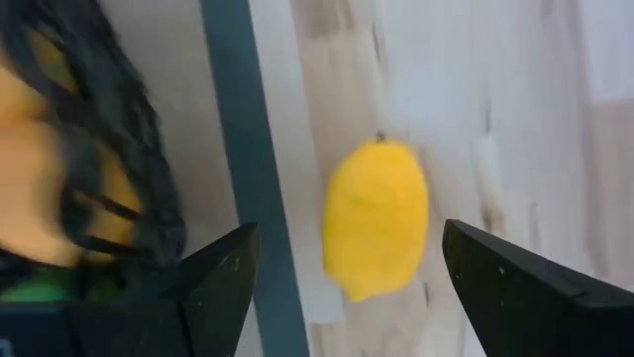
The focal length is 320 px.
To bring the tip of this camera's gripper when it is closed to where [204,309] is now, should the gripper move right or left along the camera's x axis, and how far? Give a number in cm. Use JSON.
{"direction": "left", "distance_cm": 3.5}

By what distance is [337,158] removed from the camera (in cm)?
16.6

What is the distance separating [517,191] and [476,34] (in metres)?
0.079

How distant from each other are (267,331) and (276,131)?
111mm

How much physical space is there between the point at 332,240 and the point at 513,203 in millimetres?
96

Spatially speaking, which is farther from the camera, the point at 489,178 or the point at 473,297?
the point at 489,178

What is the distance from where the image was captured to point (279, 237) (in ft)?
0.570

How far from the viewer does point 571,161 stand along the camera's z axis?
0.501 feet

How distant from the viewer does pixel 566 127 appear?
0.152m

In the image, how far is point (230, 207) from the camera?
17.6 cm

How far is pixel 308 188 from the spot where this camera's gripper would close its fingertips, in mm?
64

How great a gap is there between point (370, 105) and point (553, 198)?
10.0 centimetres

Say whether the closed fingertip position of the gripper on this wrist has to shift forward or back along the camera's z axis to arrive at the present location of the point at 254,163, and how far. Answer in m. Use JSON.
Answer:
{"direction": "forward", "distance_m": 0.063}

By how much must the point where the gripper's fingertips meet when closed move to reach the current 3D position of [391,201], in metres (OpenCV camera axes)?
(0.017, -0.011, 0.016)

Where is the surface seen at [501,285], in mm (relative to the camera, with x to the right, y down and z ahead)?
(44, 25, 77)

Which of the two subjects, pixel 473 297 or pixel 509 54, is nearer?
pixel 473 297

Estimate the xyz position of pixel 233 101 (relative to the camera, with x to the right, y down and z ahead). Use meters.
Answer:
(-0.046, -0.042, 0.170)

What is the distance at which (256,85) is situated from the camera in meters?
0.168

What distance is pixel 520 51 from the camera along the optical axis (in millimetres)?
151

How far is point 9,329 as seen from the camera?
3.6 centimetres

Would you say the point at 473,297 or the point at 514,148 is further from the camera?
the point at 514,148

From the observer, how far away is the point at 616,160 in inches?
5.92

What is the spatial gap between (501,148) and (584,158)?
0.038m

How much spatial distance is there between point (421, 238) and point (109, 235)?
0.130 m

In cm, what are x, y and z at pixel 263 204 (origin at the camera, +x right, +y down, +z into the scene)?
(-3.1, 1.3, 17.3)
